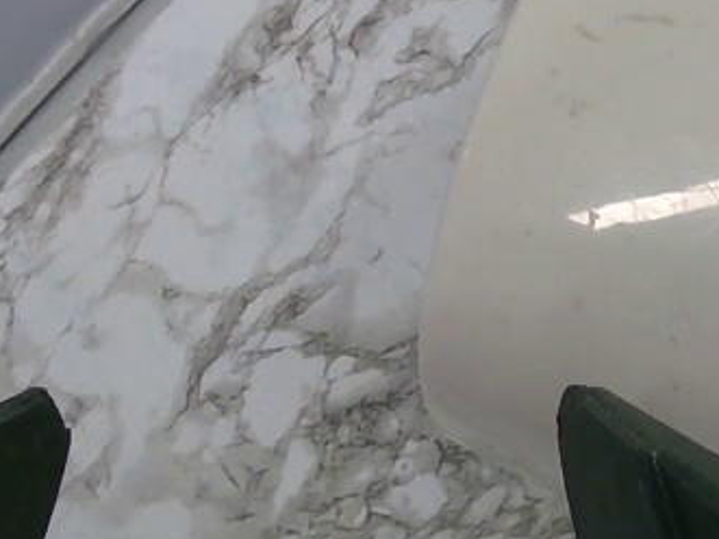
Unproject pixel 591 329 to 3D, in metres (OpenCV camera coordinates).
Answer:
(0.051, 0.013, 0.186)

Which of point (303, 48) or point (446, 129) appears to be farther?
point (303, 48)

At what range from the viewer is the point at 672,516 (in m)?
0.096

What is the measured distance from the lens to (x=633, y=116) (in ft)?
0.593

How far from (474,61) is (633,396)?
0.318m

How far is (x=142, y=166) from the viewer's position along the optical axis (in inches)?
20.95

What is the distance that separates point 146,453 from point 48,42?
0.286 metres

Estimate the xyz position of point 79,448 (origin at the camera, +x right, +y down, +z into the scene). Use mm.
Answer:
(-167, 107, 500)

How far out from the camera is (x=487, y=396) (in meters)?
0.207

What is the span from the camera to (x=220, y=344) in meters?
0.483

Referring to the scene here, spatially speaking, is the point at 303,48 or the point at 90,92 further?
the point at 90,92

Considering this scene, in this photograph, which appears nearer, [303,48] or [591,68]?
[591,68]

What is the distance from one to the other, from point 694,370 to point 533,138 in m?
0.060

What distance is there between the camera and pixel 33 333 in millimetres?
532

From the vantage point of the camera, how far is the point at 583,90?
0.186m

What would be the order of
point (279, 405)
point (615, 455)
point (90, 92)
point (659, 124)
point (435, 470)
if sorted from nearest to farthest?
point (615, 455)
point (659, 124)
point (435, 470)
point (279, 405)
point (90, 92)

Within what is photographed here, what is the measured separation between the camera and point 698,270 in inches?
6.83

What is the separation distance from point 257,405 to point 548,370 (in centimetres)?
29.4

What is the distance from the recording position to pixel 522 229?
7.50 inches

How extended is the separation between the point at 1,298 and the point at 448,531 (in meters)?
0.325

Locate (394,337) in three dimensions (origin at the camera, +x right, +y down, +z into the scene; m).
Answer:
(0.018, 0.036, 0.449)

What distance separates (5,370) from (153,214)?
13.9 cm

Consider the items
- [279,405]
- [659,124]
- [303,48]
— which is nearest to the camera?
[659,124]
